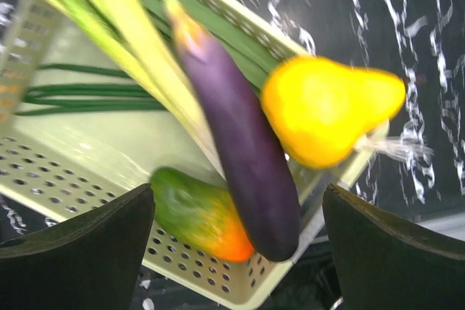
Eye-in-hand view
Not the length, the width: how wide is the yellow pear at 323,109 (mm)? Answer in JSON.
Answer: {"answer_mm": 66}
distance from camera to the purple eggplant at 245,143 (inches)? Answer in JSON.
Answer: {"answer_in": 7.8}
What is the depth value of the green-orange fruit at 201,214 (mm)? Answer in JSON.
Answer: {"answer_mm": 264}
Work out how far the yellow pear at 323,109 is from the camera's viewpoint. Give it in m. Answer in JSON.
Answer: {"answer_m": 0.168}
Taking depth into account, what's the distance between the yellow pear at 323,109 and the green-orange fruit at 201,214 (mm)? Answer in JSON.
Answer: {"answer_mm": 149}
